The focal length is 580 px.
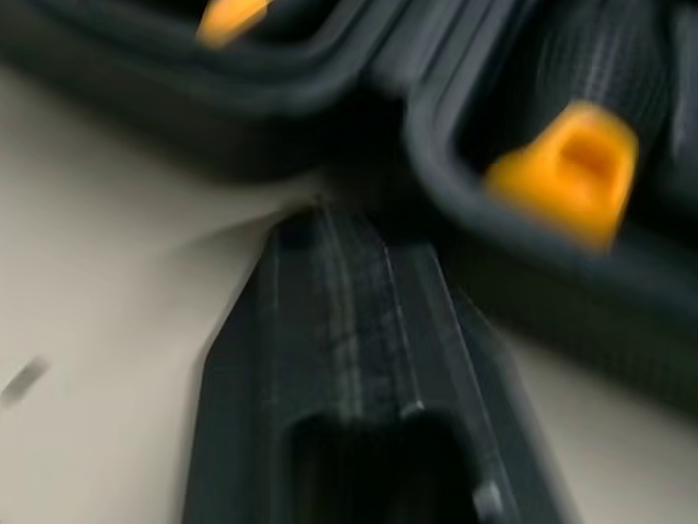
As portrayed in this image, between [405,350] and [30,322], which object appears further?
[30,322]

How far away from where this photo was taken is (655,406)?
95 millimetres

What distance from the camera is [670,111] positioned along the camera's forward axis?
0.099m

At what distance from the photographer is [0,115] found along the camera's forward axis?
9.9cm

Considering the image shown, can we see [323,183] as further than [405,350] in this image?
Yes

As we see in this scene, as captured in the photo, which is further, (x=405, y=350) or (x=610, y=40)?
(x=610, y=40)

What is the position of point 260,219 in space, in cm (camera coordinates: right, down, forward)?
(-1.5, -0.7, 9.6)

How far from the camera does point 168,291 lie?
0.090 metres

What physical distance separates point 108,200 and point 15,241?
0.054 ft

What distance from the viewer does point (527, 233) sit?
0.246 ft

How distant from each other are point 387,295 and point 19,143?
0.075 m

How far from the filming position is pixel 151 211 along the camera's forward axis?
0.309 ft

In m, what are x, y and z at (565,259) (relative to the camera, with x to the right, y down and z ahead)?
(0.027, 0.000, 0.076)

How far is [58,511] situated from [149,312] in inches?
1.17

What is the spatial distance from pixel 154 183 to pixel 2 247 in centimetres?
2.7

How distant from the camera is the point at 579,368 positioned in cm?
9.3

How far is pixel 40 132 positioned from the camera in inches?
3.86

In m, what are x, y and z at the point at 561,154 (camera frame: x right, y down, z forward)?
(0.031, -0.016, 0.086)

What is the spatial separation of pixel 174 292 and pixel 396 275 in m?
0.040

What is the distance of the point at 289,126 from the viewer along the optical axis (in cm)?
8.2

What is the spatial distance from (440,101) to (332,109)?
0.60 inches
